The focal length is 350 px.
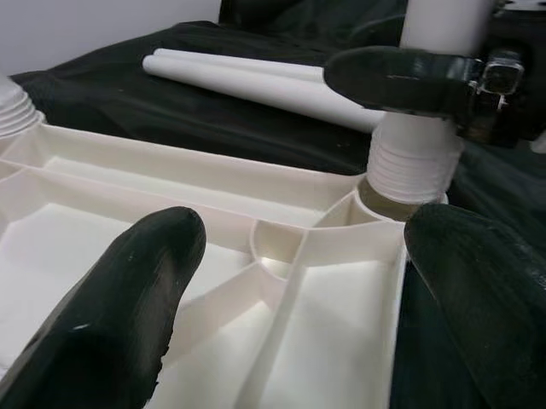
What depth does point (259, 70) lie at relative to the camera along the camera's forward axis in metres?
0.399

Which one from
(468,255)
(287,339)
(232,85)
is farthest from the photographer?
(232,85)

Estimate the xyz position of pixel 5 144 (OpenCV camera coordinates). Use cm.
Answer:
(-24.1, -5.1, 30.6)

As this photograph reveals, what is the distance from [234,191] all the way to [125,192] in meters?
0.082

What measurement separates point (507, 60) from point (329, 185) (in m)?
0.139

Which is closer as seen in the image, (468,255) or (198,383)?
(468,255)

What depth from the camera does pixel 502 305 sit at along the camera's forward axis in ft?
0.209

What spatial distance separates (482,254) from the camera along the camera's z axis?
0.229 ft

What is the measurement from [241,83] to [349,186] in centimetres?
21.6

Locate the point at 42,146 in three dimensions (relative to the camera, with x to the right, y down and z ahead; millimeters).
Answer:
(-224, -52, 329)

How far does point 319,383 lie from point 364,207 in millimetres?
111

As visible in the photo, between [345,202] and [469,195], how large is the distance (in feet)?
0.535

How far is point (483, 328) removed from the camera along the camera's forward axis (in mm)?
70

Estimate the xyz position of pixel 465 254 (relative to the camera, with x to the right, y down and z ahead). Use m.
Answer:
(0.040, 0.011, 0.074)

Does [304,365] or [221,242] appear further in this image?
[221,242]

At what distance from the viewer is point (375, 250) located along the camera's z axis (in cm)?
21.9

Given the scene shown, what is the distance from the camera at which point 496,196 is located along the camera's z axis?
0.327 meters

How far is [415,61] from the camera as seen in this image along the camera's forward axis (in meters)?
0.138

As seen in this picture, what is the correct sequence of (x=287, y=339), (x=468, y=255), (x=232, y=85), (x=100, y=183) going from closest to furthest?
(x=468, y=255)
(x=287, y=339)
(x=100, y=183)
(x=232, y=85)

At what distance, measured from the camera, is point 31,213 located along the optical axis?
0.271m

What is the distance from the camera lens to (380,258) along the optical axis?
0.727 ft

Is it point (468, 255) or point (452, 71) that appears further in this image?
point (452, 71)
